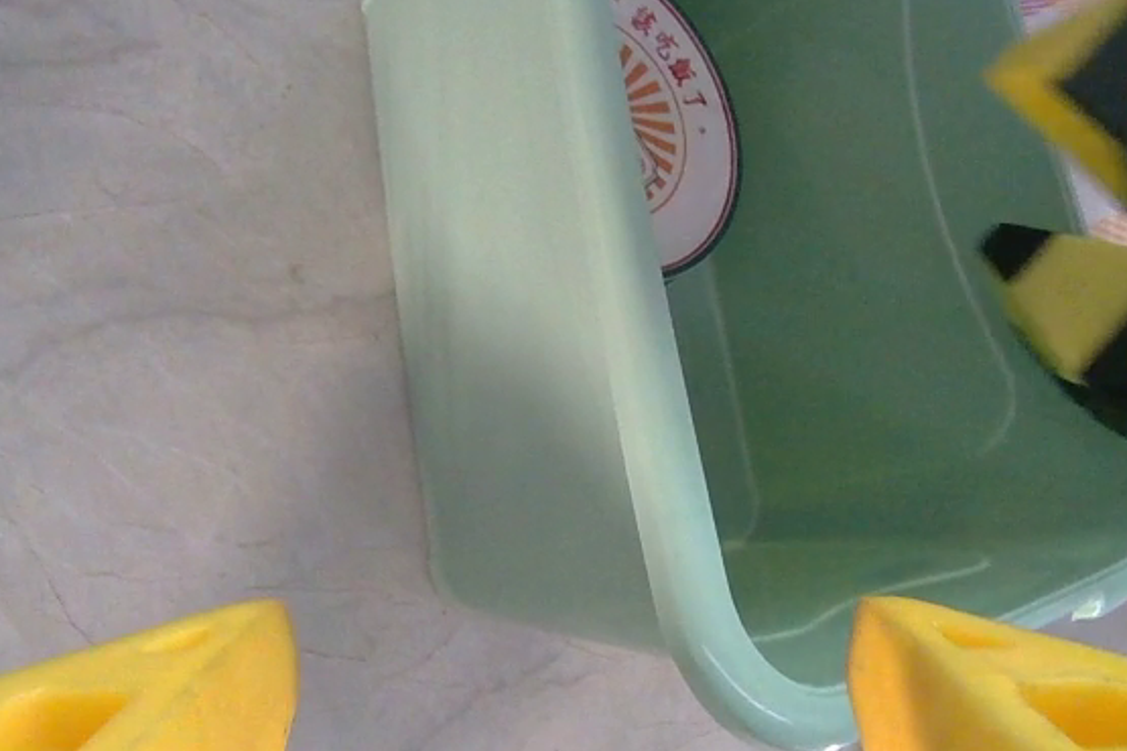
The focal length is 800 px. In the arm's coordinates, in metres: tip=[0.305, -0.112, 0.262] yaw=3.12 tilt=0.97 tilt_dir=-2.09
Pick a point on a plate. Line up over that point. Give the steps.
Plate: pixel (683, 134)
Spot straight below the gripper: (179, 639)
Gap right in the image ≈ 0.199 m
Gap up in the image ≈ 0.248 m
Image right, in the arm's axes = (cos(yaw), sin(yaw)) = (cos(3.12), sin(3.12)) = (-1.000, 0.022)
Image up, in the arm's axes = (-sin(yaw), cos(yaw)) = (-0.022, -1.000)
Move = gap right × image right + gap up × image up = 0.199 × (-1.000, 0.022) + 0.248 × (-0.022, -1.000) = (-0.204, -0.244) m
Goal = tip + move = (0.305, -0.112) + (-0.204, -0.244) = (0.101, -0.356) m
Length of the move = √((-0.204)² + (-0.244)²) = 0.318 m
Lined up already (within 0.02 m)? 0.318 ≥ 0.02, so no
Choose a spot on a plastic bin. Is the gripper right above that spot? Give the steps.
Plastic bin: pixel (518, 360)
Spot straight below the gripper: (179, 639)
Gap right in the image ≈ 0.067 m
Gap up in the image ≈ 0.082 m
Image right, in the arm's axes = (cos(yaw), sin(yaw)) = (cos(3.12), sin(3.12)) = (-1.000, 0.022)
Image up, in the arm's axes = (-sin(yaw), cos(yaw)) = (-0.022, -1.000)
Move = gap right × image right + gap up × image up = 0.067 × (-1.000, 0.022) + 0.082 × (-0.022, -1.000) = (-0.069, -0.081) m
Goal = tip + move = (0.305, -0.112) + (-0.069, -0.081) = (0.236, -0.193) m
Length of the move = √((-0.069)² + (-0.081)²) = 0.106 m
Lined up (within 0.02 m)? 0.106 ≥ 0.02, so no
